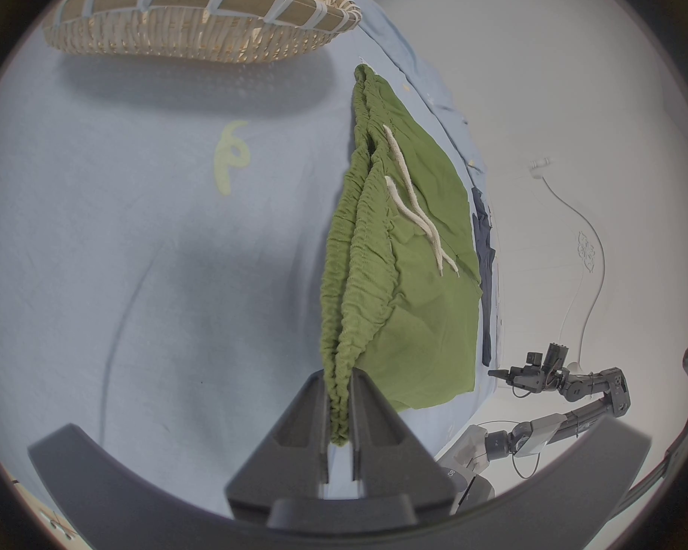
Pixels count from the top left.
nearer item, the point at (516, 277) vs the point at (267, 170): The point at (267, 170).
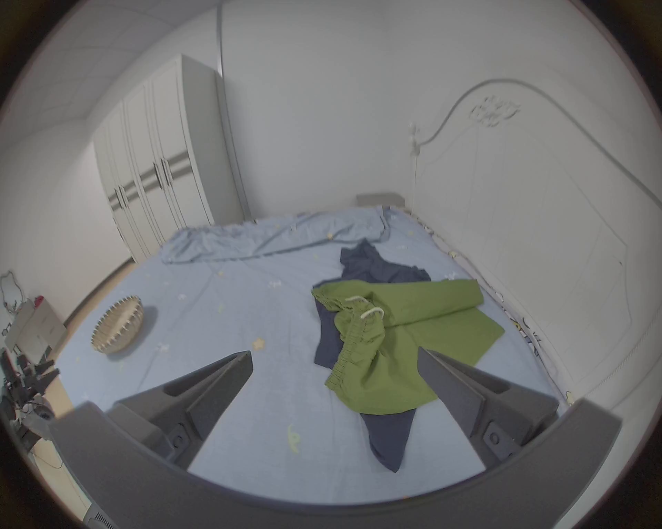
nearer item, the point at (344, 419) vs the point at (349, 156): The point at (344, 419).
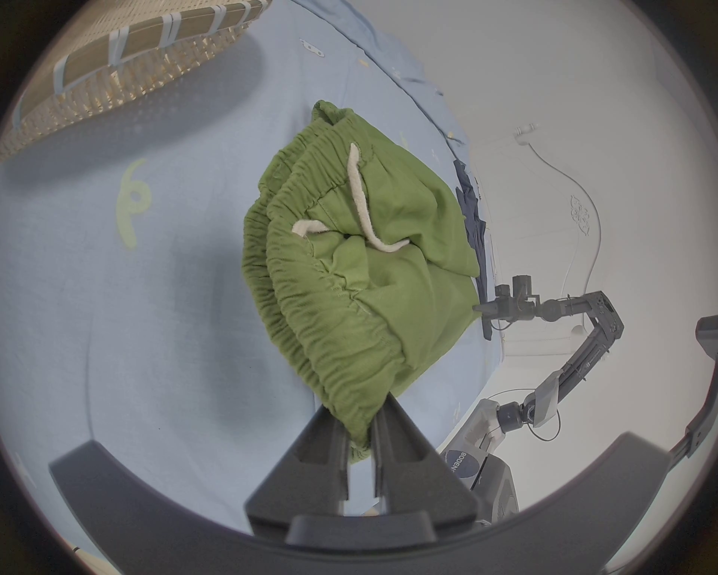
nearer item, the point at (413, 139) vs the point at (397, 238): The point at (397, 238).
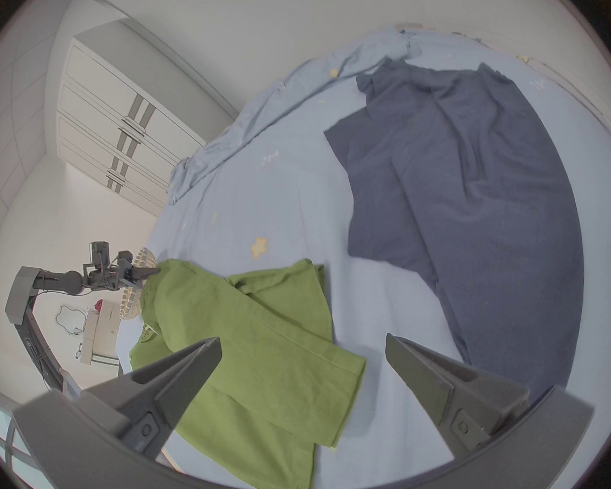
nearer item, the point at (337, 132) vs the point at (385, 326): The point at (385, 326).
